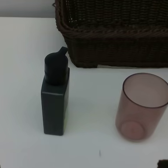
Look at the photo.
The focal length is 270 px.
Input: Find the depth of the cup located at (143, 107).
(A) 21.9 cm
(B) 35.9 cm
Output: (B)
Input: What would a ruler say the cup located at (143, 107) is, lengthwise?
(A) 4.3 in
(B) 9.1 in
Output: (A)
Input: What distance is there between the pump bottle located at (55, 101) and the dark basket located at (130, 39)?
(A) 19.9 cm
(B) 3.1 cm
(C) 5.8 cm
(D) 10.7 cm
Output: (A)
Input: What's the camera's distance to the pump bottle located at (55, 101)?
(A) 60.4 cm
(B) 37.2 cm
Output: (B)
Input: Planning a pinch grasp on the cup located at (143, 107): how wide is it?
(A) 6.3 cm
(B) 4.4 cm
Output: (A)
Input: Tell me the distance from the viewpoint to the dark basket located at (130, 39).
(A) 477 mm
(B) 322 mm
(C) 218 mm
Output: (A)
